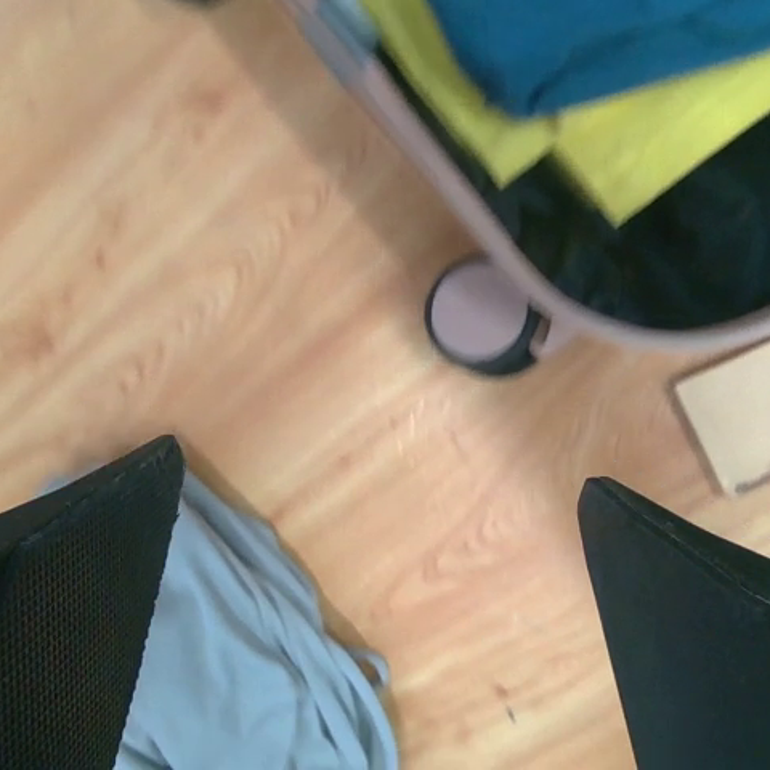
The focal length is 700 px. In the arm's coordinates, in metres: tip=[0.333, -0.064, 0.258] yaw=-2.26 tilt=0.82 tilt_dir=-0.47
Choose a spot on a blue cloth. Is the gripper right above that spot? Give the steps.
Blue cloth: pixel (551, 55)
Where the gripper would land: (485, 393)
Error right in the picture ≈ 0.031 m
Error up in the picture ≈ 0.140 m
Picture right, in the arm's axes = (cos(yaw), sin(yaw)) = (cos(-2.26), sin(-2.26)) = (-0.636, -0.772)
Picture up, in the arm's axes = (-sin(yaw), cos(yaw)) = (0.772, -0.636)
Move = error right × picture right + error up × picture up = 0.031 × (-0.636, -0.772) + 0.140 × (0.772, -0.636) = (0.088, -0.113) m
Goal = tip + move = (0.333, -0.064) + (0.088, -0.113) = (0.421, -0.177) m
Distance to move = √(0.088² + (-0.113)²) = 0.143 m
Lined up (within 0.02 m)? 0.143 ≥ 0.02, so no
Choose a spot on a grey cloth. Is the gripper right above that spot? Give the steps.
Grey cloth: pixel (252, 698)
Where the gripper would land: (485, 393)
Error right in the picture ≈ -0.116 m
Error up in the picture ≈ -0.166 m
Picture right, in the arm's axes = (cos(yaw), sin(yaw)) = (cos(-2.26), sin(-2.26)) = (-0.636, -0.772)
Picture up, in the arm's axes = (-sin(yaw), cos(yaw)) = (0.772, -0.636)
Move = error right × picture right + error up × picture up = -0.116 × (-0.636, -0.772) + (-0.166) × (0.772, -0.636) = (-0.054, 0.195) m
Goal = tip + move = (0.333, -0.064) + (-0.054, 0.195) = (0.279, 0.131) m
Distance to move = √((-0.054)² + 0.195²) = 0.202 m
Lined up (within 0.02 m)? 0.202 ≥ 0.02, so no
